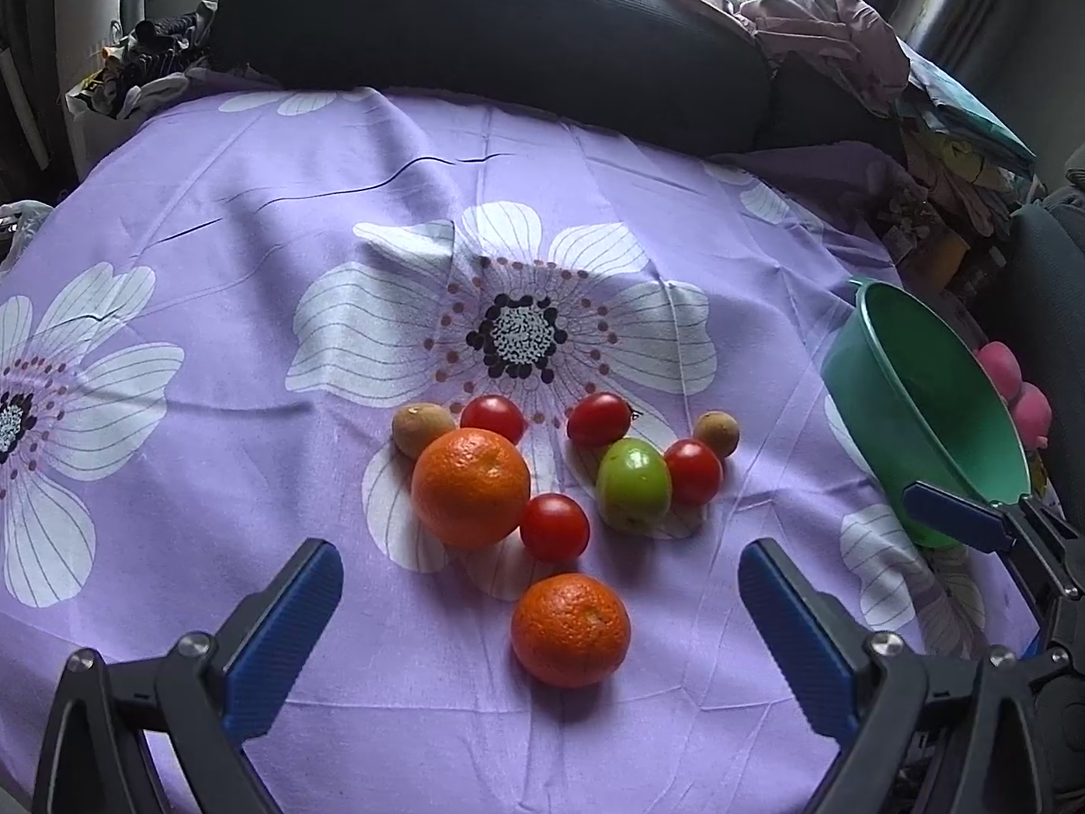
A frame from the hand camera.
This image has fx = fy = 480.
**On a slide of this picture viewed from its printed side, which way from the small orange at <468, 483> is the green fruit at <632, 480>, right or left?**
right

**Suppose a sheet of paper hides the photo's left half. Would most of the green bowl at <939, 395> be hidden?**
no

